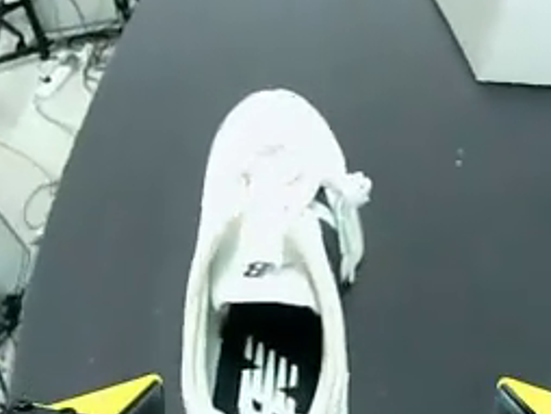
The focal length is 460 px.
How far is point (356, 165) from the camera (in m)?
0.377
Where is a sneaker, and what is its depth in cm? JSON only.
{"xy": [263, 289], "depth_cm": 20.5}
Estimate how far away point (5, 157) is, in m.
1.348
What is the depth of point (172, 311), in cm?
29.6
